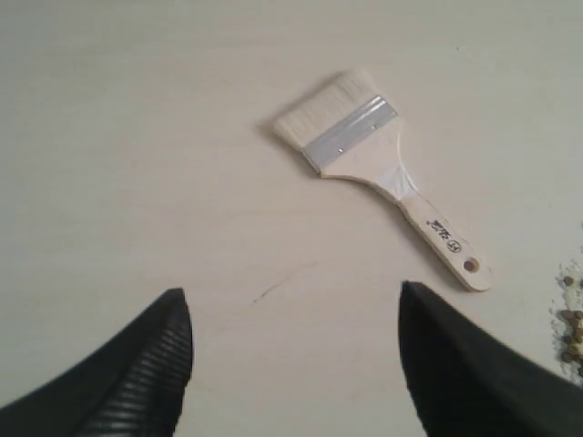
What depth does the camera see the paint brush at <373, 164> at? The depth is 41.3 cm.
Of the two, the surface at <434, 410> and the thin dark scratch at <278, 285>, which is closest to the camera? The surface at <434, 410> is closest.
Distance of the surface at <143, 202> from the lens? Depth: 41.5 cm.
What's the camera depth reading for the surface at <276, 146>? About 42.7 cm.
I want to know how far the surface at <458, 237> is from the camera. Somewhere near 38.6 cm.
